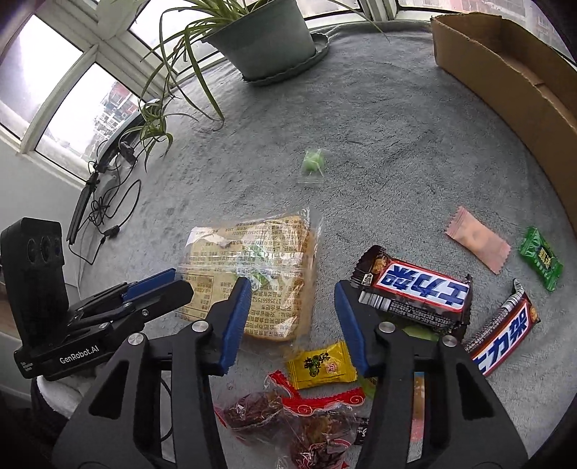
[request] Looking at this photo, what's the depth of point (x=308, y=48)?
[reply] around 9.3 inches
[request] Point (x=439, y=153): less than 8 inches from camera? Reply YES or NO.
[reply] YES
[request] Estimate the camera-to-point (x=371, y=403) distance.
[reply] around 4.0 inches
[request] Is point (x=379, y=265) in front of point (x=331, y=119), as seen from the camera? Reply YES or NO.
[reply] YES
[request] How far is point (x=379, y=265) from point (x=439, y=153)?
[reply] around 4.0 inches
